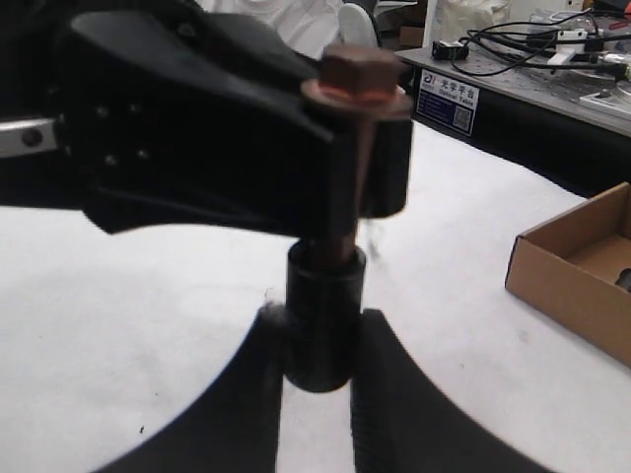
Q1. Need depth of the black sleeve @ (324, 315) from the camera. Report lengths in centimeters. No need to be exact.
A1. 10 cm

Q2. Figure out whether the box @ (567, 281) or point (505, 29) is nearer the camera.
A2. The box @ (567, 281)

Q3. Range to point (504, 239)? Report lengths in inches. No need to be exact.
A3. 16 in

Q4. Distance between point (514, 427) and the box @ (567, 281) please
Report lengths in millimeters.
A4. 104 mm

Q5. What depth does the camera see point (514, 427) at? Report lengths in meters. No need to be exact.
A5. 0.26 m

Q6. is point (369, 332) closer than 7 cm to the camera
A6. No

